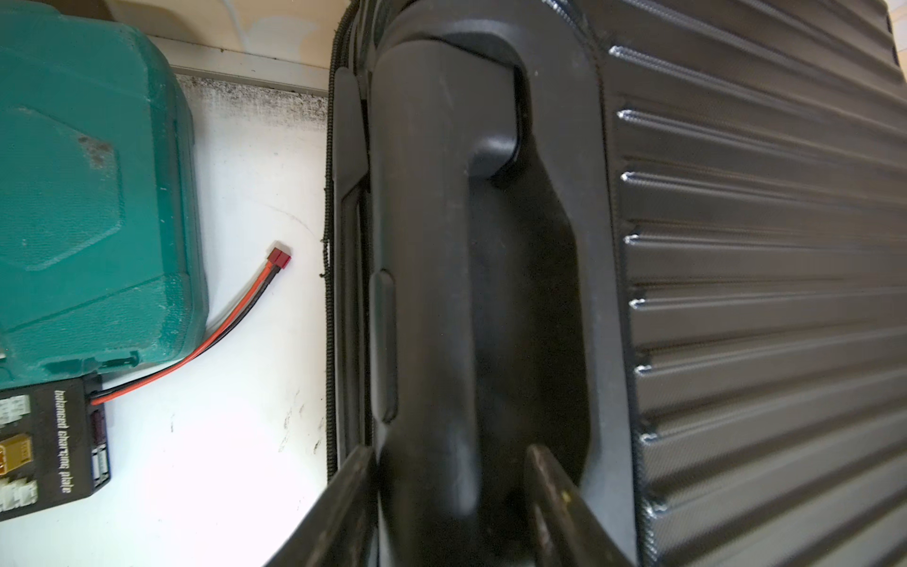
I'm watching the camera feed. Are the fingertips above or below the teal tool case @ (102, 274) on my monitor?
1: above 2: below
2
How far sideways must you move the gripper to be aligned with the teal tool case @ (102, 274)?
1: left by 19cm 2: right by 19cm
1
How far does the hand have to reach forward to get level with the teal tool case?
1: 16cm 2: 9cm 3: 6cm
2
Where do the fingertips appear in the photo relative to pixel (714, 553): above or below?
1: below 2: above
2
